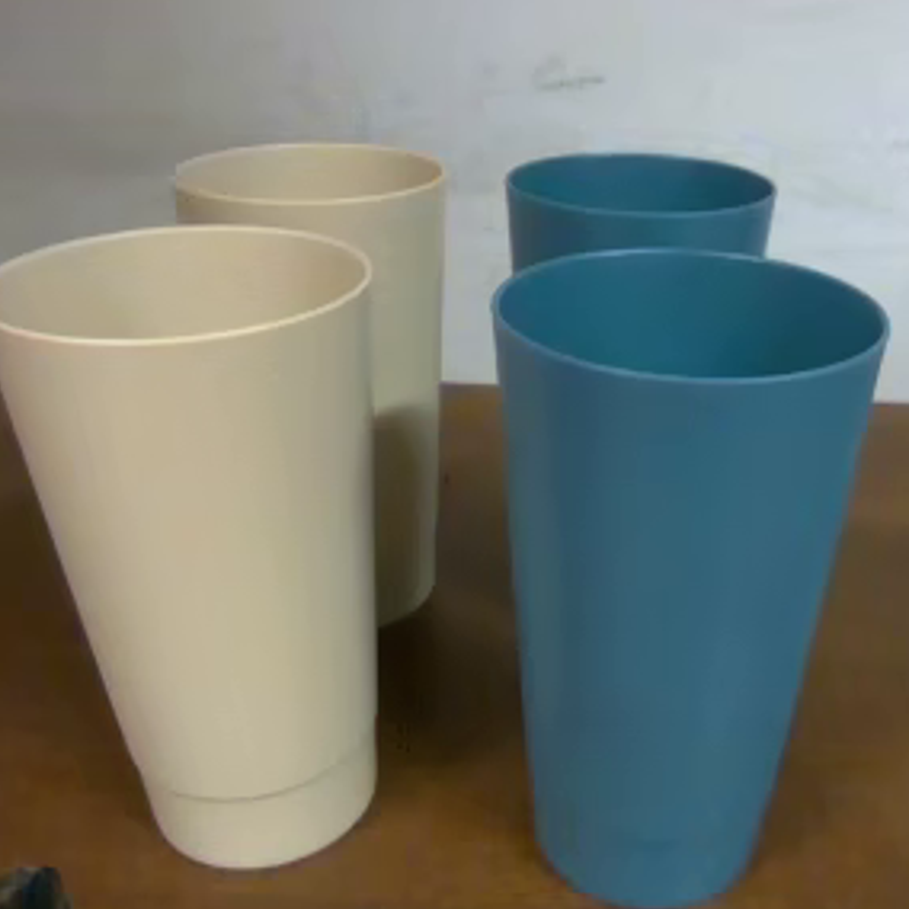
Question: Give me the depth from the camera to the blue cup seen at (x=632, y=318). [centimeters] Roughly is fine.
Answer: 28 centimeters.

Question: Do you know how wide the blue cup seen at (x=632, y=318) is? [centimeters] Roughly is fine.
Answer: 7 centimeters.

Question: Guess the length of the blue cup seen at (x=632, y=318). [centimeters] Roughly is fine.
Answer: 18 centimeters.

